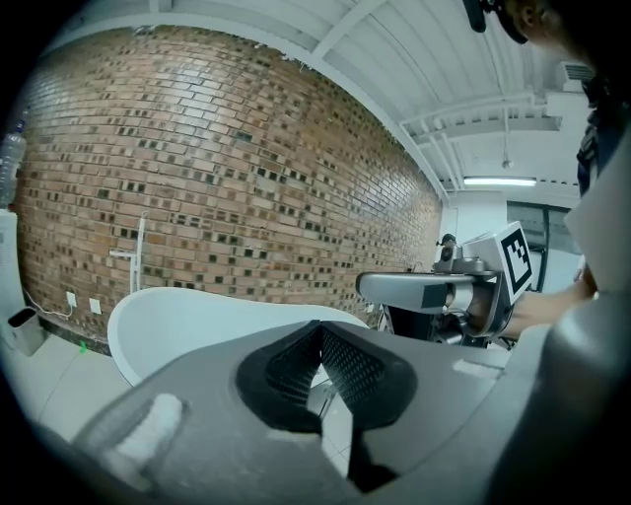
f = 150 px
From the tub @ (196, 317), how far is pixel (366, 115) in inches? 81.0 inches
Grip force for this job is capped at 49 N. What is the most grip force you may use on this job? 49 N
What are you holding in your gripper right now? Nothing, it looks empty.
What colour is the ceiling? The ceiling is white.
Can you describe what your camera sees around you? I'm in a room with a long brick wall and a white ceiling with exposed beams and pipes. A white bathtub stands in front of me, and my gripper's dark, textured fingers are at the bottom of the view. To the right there is another gripper-like device with a black-and-white marker, with someone's arm beside it.
